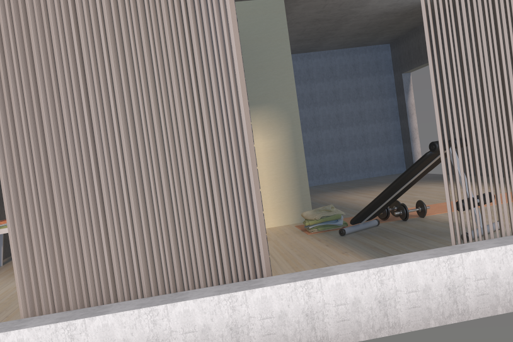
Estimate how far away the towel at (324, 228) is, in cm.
560.3
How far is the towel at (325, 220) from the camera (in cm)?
556.3
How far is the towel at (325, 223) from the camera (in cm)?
557.6
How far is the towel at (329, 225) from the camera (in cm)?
559.8
